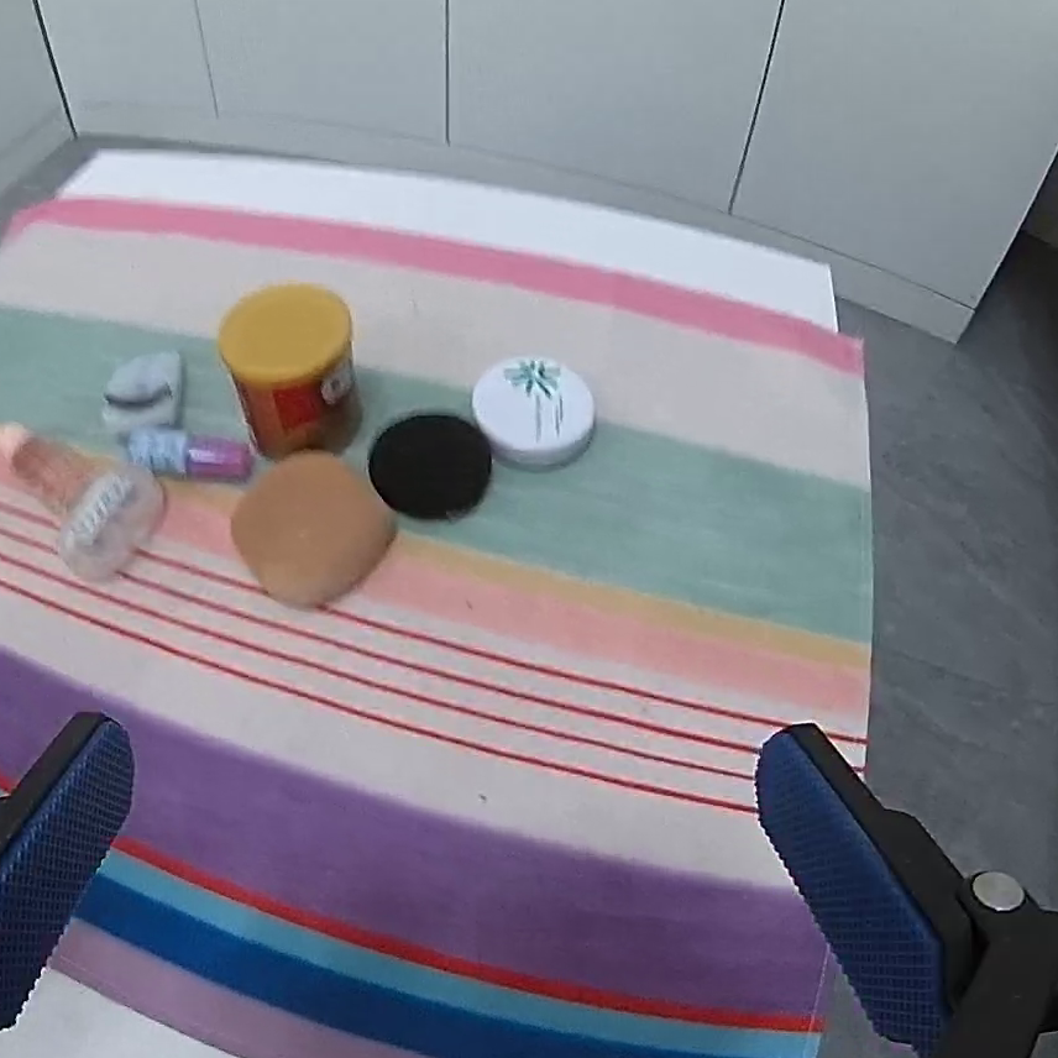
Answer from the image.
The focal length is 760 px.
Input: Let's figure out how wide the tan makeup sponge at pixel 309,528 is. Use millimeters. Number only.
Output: 61
